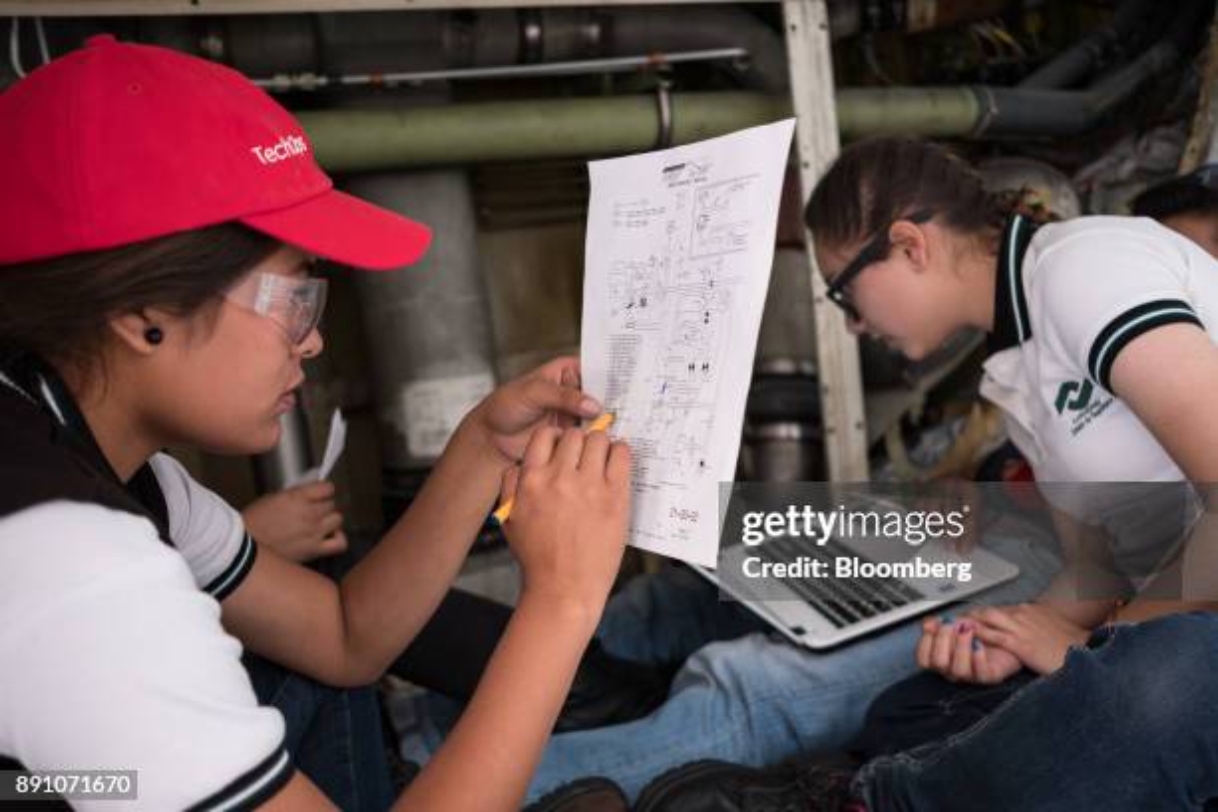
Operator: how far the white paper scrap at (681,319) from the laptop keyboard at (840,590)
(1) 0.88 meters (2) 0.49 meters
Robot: (2) 0.49 meters
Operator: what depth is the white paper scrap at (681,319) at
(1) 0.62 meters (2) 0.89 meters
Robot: (2) 0.89 meters
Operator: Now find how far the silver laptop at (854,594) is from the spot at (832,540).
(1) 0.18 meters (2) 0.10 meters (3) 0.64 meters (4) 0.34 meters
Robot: (2) 0.10 meters
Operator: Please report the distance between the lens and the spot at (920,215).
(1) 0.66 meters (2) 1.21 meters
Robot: (2) 1.21 meters
